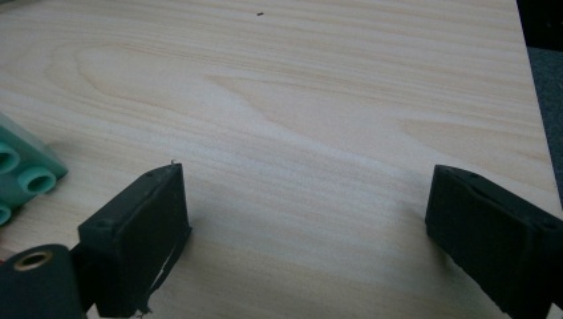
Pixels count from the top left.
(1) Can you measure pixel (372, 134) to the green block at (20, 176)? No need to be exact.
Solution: 13 cm.
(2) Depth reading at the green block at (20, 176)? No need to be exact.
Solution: 10 cm.
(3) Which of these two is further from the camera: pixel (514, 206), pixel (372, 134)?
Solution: Pixel (372, 134).
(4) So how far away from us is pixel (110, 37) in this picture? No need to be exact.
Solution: 15 cm.
